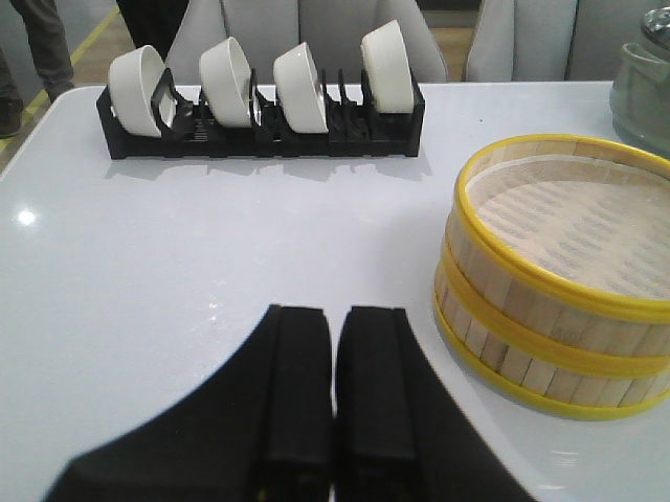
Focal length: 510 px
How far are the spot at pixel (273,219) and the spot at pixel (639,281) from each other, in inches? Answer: 14.2 inches
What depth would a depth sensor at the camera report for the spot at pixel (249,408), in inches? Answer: 3.0 inches
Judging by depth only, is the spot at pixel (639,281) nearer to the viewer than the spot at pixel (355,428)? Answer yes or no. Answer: No
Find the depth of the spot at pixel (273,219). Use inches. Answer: 23.0 inches
